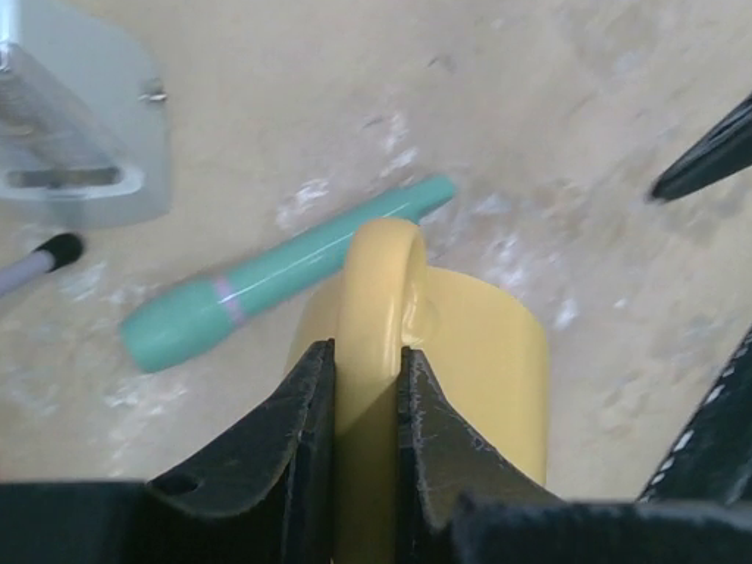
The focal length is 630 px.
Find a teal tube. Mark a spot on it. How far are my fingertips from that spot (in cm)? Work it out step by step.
Where the fingertips would meet: pixel (369, 357), depth ≈ 14.8 cm
Teal tube: pixel (184, 322), depth ≈ 37.4 cm
Ahead = object depth - fingertip depth = 37.4 - 14.8 = 22.6 cm
Right of the fingertips ≈ -12.2 cm
Down from the fingertips ≈ 1.7 cm
Total distance = √(ahead² + right² + down²) = √(22.6² + (-12.2)² + 1.7²) = 25.7 cm
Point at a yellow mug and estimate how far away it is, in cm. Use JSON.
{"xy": [395, 303], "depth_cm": 12.5}
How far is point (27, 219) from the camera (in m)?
0.391
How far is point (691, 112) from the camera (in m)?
0.517
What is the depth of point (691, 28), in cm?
52.0
